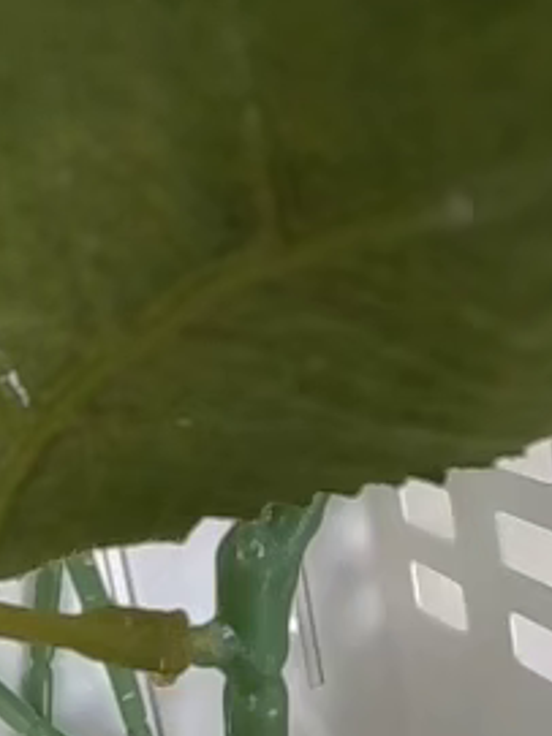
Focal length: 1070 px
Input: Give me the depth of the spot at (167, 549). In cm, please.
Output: 27.3 centimetres
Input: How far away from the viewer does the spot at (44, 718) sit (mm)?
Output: 262 millimetres
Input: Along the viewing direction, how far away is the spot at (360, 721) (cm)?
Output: 30.2 centimetres
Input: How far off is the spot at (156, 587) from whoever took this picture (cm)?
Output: 27.2 centimetres
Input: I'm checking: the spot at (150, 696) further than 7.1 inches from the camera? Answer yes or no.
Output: yes
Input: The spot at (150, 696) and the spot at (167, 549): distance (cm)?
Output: 3.8 centimetres
